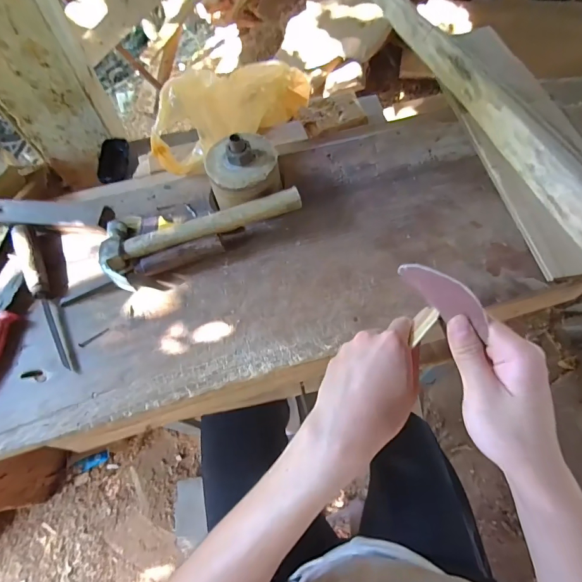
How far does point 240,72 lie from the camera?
54.1 cm

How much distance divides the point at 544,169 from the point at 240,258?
1.418 feet

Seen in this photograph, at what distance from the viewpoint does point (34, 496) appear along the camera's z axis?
3.468 ft

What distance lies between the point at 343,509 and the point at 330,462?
2.894 ft

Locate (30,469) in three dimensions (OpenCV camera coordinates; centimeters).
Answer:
(-71.9, 49.4, 100.5)

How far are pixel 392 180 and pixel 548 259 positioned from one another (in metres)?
0.23

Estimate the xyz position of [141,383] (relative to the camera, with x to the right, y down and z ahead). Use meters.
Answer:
(-0.186, 0.114, 0.451)

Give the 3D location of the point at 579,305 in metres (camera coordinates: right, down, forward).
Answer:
(0.941, 0.049, 1.188)

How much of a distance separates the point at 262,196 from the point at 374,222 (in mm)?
166

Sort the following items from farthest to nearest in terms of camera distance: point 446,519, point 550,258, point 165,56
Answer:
point 165,56 > point 446,519 > point 550,258

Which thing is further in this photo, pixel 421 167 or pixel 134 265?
pixel 421 167

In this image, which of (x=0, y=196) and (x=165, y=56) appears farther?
(x=165, y=56)

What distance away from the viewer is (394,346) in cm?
30.2

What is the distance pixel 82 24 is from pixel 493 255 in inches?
71.10

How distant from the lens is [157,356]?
1.519 feet

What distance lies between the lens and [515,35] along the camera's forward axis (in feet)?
6.22

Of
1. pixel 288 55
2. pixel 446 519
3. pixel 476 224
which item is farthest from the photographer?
pixel 288 55

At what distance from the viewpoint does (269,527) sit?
0.882 feet

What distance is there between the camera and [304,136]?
648mm

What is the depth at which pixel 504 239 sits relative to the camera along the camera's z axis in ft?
1.63

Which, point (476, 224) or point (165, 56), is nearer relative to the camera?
point (476, 224)

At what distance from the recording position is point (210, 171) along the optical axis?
49.6 centimetres

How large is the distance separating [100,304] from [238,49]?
2.12 m
